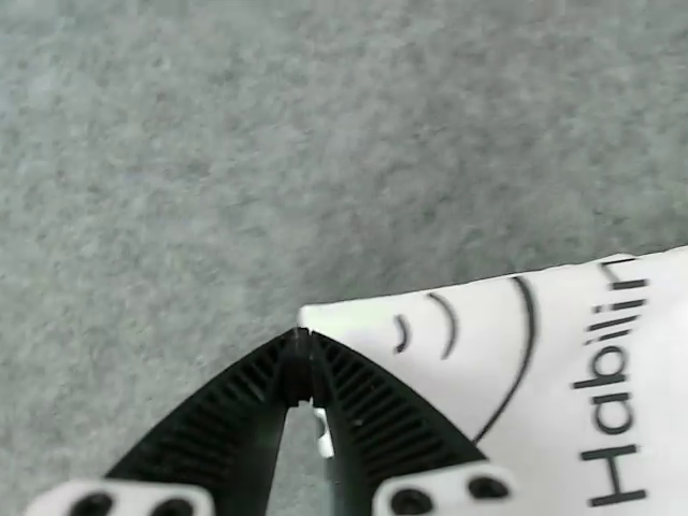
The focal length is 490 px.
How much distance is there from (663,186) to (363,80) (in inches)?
4.48

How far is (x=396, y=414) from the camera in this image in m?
0.094

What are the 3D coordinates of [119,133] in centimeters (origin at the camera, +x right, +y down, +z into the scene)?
(-7.2, -4.1, 16.7)

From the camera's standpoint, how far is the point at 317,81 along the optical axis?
0.561ft

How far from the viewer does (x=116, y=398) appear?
16.2 centimetres

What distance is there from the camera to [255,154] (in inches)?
6.63

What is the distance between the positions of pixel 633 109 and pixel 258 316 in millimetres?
153

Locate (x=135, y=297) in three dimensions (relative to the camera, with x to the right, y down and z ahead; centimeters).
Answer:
(-6.5, 1.4, 16.4)

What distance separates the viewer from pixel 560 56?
0.579 ft

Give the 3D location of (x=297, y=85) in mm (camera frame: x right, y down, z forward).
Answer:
(-12, -59, 171)

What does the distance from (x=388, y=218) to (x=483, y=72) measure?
6.3cm

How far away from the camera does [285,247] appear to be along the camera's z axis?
167 millimetres

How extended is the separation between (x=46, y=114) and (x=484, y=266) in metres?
0.158

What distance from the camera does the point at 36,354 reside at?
0.162 meters

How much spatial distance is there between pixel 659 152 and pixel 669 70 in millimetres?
31

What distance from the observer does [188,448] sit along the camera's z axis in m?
0.087

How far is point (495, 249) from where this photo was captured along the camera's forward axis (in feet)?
0.562

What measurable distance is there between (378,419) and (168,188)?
0.112 meters
